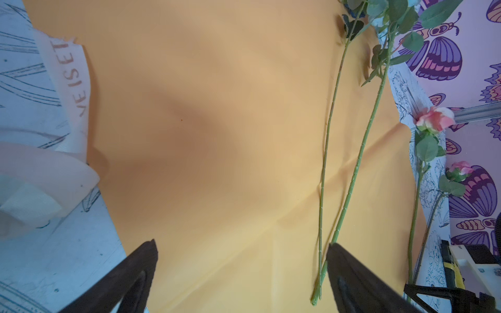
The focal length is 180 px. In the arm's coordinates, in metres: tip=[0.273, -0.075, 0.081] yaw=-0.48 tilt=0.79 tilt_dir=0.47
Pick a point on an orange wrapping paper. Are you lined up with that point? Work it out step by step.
Orange wrapping paper: at (213, 77)
Where the gripper would land, going straight down: (196, 225)
Error right in the image ≈ 0.012 m
Error up in the image ≈ 0.135 m
Image right, in the arm's axes = (cos(yaw), sin(yaw)) = (cos(-0.48), sin(-0.48)) = (0.887, -0.462)
Image up, in the arm's axes = (-sin(yaw), cos(yaw)) = (0.462, 0.887)
Move = error right · image right + error up · image up = 0.012 · (0.887, -0.462) + 0.135 · (0.462, 0.887) = (0.073, 0.114) m
New position = tip + move = (0.273, -0.075) + (0.073, 0.114) = (0.346, 0.039) m
Length of the move = √(0.073² + 0.114²) = 0.135 m
Lined up (within 0.02 m)? 0.135 ≥ 0.02, so no
